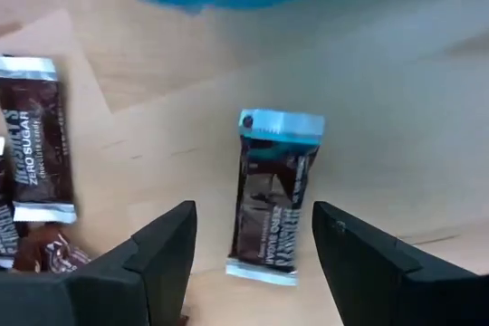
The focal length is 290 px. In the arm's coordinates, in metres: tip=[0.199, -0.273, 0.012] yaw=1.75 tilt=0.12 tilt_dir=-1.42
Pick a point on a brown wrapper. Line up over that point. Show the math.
Brown wrapper: at (23, 76)
Where the gripper would land: (259, 202)
Error right in the picture ≈ -0.101 m
Error up in the picture ≈ 0.049 m
Picture right, in the arm's axes = (cos(yaw), sin(yaw)) = (cos(1.75), sin(1.75)) = (-0.178, 0.984)
Picture up, in the arm's axes = (-sin(yaw), cos(yaw)) = (-0.984, -0.178)
Move = error right * picture right + error up * picture up = -0.101 * (-0.178, 0.984) + 0.049 * (-0.984, -0.178) = (-0.030, -0.108) m
Target = tip + move = (0.199, -0.273) + (-0.030, -0.108) = (0.169, -0.381) m
Distance to move = sqrt((-0.030)^2 + (-0.108)^2) = 0.112 m
Lined up before the move (within 0.02 m)? 0.112 >= 0.02, so no
